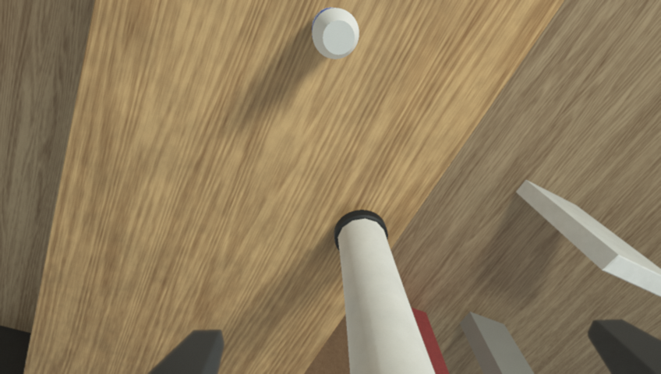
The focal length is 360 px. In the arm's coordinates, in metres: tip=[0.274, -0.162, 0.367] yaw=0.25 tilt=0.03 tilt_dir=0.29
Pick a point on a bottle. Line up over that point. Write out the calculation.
Bottle: at (334, 33)
Going straight down, the gripper lands at: (327, 64)
Offset right in the picture ≈ 0.002 m
Offset up in the picture ≈ 0.048 m
Picture right, in the arm's axes = (cos(yaw), sin(yaw)) = (cos(0.25), sin(0.25)) = (0.969, 0.247)
Picture up, in the arm's axes = (-sin(yaw), cos(yaw)) = (-0.247, 0.969)
Move = offset right × picture right + offset up × picture up = 0.002 × (0.969, 0.247) + 0.048 × (-0.247, 0.969) = (-0.010, 0.047) m
Goal = tip + move = (0.274, -0.162) + (-0.010, 0.047) = (0.264, -0.115) m
Length of the move = √((-0.010)² + 0.047²) = 0.048 m
Lined up to begin with (within 0.02 m)? 0.048 ≥ 0.02, so no
